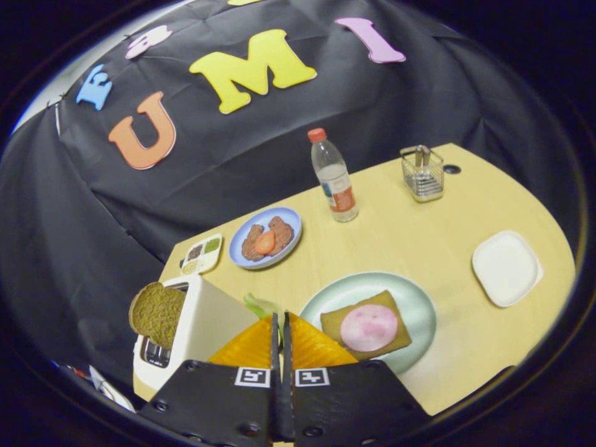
Prompt: What's the distance between the surface at 298,230 and the surface at 435,325 (cm)? Leave out the unit.
Response: 36.4

Prompt: At what distance from the camera does the surface at 329,127 appear (cm)? Leave out the unit.
Response: 61.9

Prompt: How far is the surface at 288,222 from me, looking through this camera (cm)? Leave out the unit.
Response: 53.1

Prompt: Looking at this photo, is the surface at 190,146 or the surface at 351,361 farther from where the picture was taken?
Response: surface at 190,146

Prompt: Work out how far the surface at 298,230 is from the camera's viewpoint. In cm, please. Leave out the unit.
Response: 46.5

Prompt: Given 40cm, is the surface at 435,325 nearer the camera than that? Write 1 for yes and 0 for no.
Response: 1

